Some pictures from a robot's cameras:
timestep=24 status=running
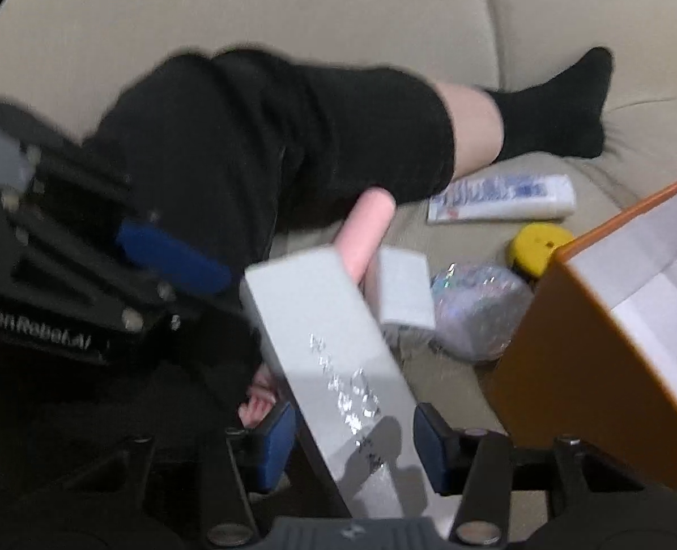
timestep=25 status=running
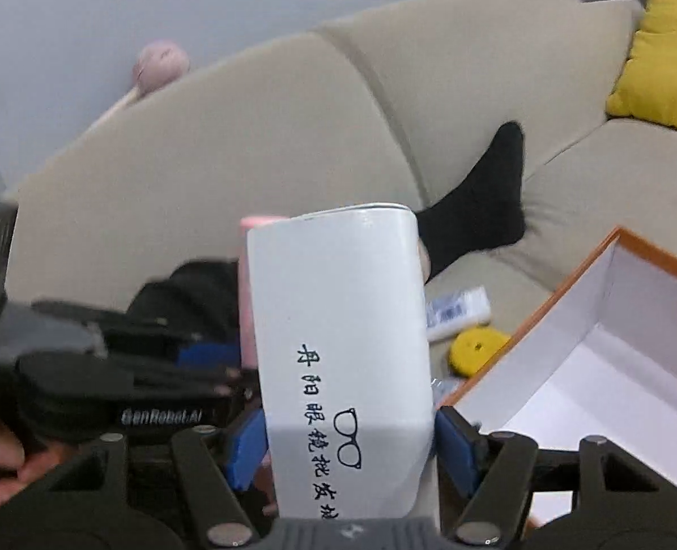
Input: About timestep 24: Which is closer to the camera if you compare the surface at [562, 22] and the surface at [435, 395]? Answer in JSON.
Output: {"result": "surface at [435, 395]"}
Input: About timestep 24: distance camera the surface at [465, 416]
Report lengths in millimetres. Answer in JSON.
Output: {"result_mm": 214}
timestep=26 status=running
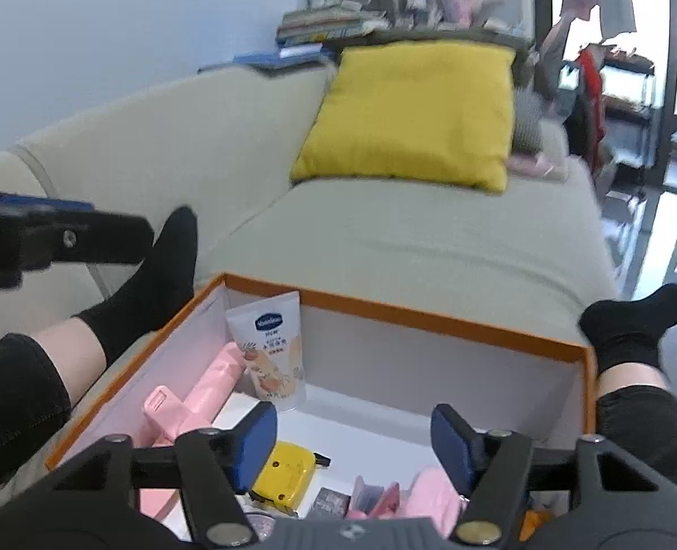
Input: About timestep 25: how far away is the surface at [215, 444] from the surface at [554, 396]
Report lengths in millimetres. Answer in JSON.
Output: {"result_mm": 291}
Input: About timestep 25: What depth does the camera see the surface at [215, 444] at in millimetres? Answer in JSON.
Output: {"result_mm": 97}
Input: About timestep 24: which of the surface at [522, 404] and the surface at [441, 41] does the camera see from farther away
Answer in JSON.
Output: {"result": "surface at [441, 41]"}
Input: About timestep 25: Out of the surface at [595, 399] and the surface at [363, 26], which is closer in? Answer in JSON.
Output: {"result": "surface at [595, 399]"}
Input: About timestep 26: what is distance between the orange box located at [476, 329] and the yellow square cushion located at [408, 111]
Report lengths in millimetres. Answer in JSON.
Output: {"result_mm": 772}
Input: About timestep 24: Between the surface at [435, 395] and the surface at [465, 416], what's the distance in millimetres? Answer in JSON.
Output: {"result_mm": 21}
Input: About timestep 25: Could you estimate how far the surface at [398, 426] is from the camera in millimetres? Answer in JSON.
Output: {"result_mm": 110}
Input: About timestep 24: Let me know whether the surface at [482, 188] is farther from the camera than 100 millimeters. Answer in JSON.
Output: {"result": true}
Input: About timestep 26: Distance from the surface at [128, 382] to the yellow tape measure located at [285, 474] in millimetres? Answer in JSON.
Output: {"result_mm": 137}
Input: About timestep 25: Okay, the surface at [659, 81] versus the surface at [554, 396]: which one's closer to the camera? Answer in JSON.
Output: {"result": "surface at [554, 396]"}
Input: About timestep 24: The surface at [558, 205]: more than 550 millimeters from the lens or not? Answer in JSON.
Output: {"result": false}
